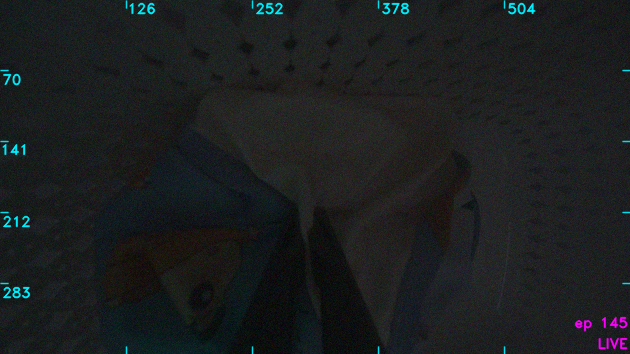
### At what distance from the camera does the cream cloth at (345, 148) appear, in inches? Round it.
About 5 inches

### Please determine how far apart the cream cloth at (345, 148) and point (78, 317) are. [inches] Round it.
About 6 inches

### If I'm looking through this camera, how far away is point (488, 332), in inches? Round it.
About 7 inches

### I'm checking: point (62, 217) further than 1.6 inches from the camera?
Yes

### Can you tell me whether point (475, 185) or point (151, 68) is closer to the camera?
Point (151, 68)

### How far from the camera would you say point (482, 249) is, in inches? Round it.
About 7 inches

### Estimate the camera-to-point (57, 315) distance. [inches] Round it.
About 4 inches

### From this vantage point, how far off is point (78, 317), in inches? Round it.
About 4 inches

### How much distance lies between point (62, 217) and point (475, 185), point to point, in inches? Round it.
About 9 inches

